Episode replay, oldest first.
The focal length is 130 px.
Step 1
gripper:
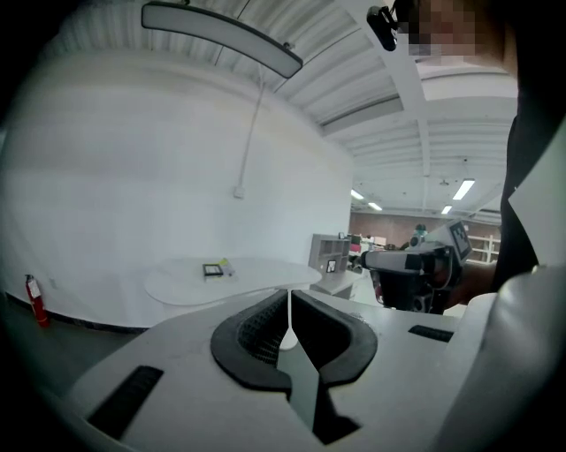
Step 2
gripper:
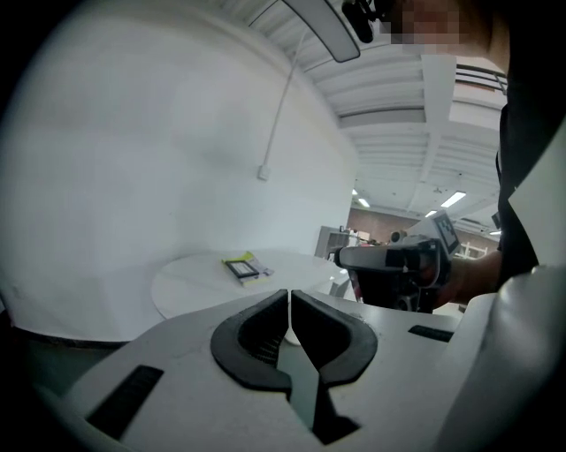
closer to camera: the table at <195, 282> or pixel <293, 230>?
The table at <195, 282>
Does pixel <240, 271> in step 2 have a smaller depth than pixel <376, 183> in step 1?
Yes
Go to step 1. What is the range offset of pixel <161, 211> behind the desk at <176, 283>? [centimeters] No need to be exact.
Approx. 21 cm
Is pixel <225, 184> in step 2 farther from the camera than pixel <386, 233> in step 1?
No
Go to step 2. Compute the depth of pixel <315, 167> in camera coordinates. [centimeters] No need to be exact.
Approx. 132 cm
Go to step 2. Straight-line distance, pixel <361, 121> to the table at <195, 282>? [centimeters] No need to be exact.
Approx. 221 cm
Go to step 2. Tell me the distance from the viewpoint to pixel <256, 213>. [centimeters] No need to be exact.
Approx. 95 cm
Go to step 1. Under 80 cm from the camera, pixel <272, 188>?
No
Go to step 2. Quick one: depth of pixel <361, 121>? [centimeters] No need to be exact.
Approx. 131 cm
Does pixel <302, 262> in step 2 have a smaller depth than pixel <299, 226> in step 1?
Yes
